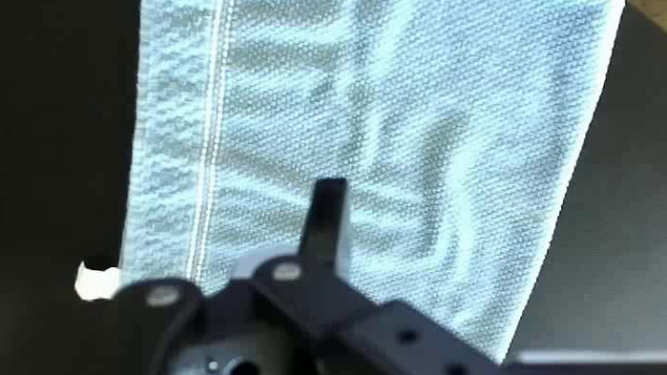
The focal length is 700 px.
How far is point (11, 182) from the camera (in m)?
0.586
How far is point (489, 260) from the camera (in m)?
0.563
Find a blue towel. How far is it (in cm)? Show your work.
Position in the image: (408, 55)
Endpoints: (137, 77), (574, 166)
Size in pixels = sqrt((574 - 137)**2 + (166 - 77)**2) = 446 px
Physical size ~ 34.0 cm
Depth = focal length * physical size / size in pixels = 700 * 34.0 / 446 = 53.4 cm
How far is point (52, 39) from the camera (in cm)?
53.6
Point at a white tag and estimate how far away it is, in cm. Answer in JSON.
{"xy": [98, 281], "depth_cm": 61.1}
